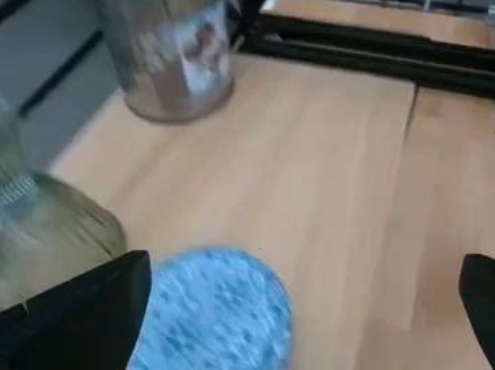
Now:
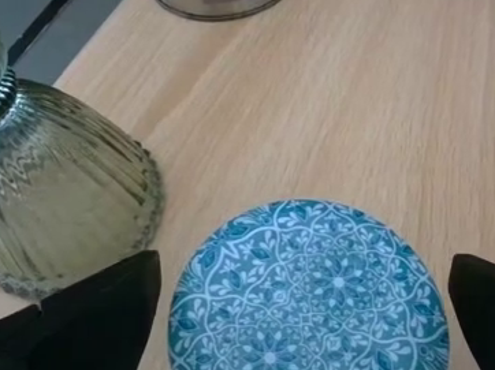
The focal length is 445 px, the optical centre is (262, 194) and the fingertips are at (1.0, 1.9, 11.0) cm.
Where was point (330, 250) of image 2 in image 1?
[225, 278]
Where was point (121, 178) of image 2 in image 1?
[98, 238]
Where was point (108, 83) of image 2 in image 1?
[93, 167]
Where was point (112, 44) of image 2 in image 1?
[96, 139]
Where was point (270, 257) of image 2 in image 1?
[188, 282]
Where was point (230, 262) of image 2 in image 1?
[163, 285]
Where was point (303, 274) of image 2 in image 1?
[207, 293]
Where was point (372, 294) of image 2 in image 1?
[247, 302]
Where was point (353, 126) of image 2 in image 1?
[265, 198]
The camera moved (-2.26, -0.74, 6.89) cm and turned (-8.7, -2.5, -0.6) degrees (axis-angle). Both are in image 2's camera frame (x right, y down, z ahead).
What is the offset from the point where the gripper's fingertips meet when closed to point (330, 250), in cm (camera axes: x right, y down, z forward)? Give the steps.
Same point in image 1: (225, 278)
Lens distortion: small
Without the rotation = (225, 278) rotated by (8.7, 2.5, 0.6) degrees = (244, 209)
Disparity in x = 244 - 330 = -86 px
Pixels from centre = 244 - 262 = -18 px
Depth = (focal length * move right - pixels from centre * move ahead) / disparity = (445 * (-2.26) - (-18) * 6.89) / (-86) = (-1005.7 - (-124.02)) / (-86) = -881.68 / (-86) = 10.3 cm
Right of the camera = (x - centre x) * depth / focal length = (330 - 262) * 10.3 / 445 = 1.6 cm
Down from the camera = (y - centre y) * depth / focal length = (250 - 194) * 10.3 / 445 = 1.3 cm
From the fingertips = (right, down, depth) - fingertips = (1.6, 1.3, 10.3) - (1.0, 1.9, 11.0) = (0.6, -0.6, -0.7) cm
Would closing now pinch that exact spot? yes
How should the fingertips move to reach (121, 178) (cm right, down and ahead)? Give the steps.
Same point in image 1: (98, 238)
Lens distortion: small
Without the rotation = (98, 238) rotated by (8.7, 2.5, 0.6) degrees = (120, 169)
Disparity in y = 169 - 178 = -9 px, too small to triangulate
Depth ~ 14.2 cm
Right of the camera = (x - centre x) * depth / focal length = (121 - 262) * 14.2 / 445 = -4.5 cm
Down from the camera = (y - centre y) * depth / focal length = (178 - 194) * 14.2 / 445 = -0.5 cm
From the fingertips = (right, down, depth) - fingertips = (-4.5, -0.5, 14.2) - (1.0, 1.9, 11.0) = (-5.5, -2.4, 3.2) cm
Would closing now pinch that exact spot? no
